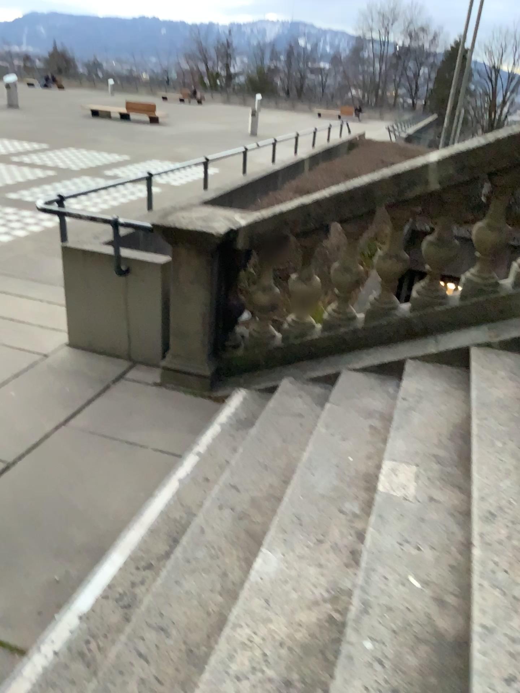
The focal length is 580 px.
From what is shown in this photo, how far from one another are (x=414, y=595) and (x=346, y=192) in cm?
223

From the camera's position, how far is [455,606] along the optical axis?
1724 millimetres

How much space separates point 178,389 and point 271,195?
143 centimetres

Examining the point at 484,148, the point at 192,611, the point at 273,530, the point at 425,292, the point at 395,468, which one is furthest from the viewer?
the point at 425,292

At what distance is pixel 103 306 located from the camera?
4.12m

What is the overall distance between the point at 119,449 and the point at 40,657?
4.50ft

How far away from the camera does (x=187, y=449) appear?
3.26 meters

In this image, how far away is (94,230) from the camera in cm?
397

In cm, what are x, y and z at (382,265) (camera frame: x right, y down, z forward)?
(73, -44, 344)

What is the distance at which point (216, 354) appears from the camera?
3.94 metres

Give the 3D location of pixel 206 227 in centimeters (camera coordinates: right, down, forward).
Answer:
(-33, -69, 356)

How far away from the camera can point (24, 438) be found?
326cm

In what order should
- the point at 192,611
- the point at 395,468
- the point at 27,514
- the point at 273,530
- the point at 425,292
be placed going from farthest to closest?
the point at 425,292 → the point at 27,514 → the point at 395,468 → the point at 273,530 → the point at 192,611

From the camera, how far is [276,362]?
12.6 feet

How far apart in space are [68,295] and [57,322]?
2.14ft

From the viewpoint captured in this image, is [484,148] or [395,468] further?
[484,148]

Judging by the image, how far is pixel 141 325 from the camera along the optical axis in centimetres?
410

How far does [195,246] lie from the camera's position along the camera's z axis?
3541mm

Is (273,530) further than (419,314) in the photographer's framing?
No

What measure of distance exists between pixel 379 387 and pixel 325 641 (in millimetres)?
1728

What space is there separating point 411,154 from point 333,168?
18.8 inches

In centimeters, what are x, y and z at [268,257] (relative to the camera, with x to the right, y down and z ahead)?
(6, -52, 368)

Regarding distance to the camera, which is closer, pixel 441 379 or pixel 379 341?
pixel 441 379
